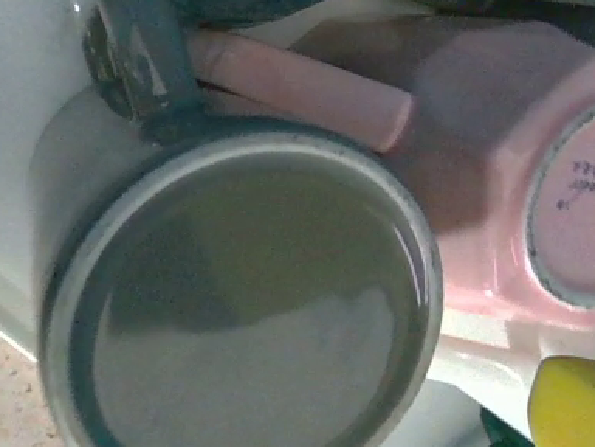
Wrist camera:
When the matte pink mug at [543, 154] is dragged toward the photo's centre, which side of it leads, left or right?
Left
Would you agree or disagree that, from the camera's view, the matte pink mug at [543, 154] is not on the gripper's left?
Agree
